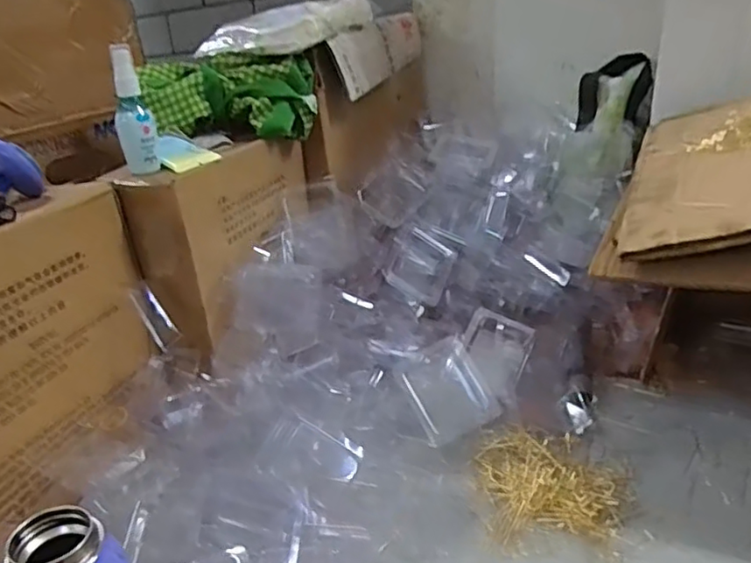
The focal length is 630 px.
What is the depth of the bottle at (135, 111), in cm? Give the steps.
Edge pixels: (115, 43), (148, 175)
Actual span ≈ 13.5 cm
Span in the image = √((148 - 115)² + (175 - 43)²) = 136 px
Distance = focal length · actual span / span in the image = 630 · 13.5 / 136 = 62.5 cm
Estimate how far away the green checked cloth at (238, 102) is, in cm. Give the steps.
Edge pixels: (143, 98), (315, 95)
Actual span ≈ 20.5 cm
Span in the image = √((315 - 143)² + (98 - 95)²) = 172 px
Distance = focal length · actual span / span in the image = 630 · 20.5 / 172 = 75.1 cm
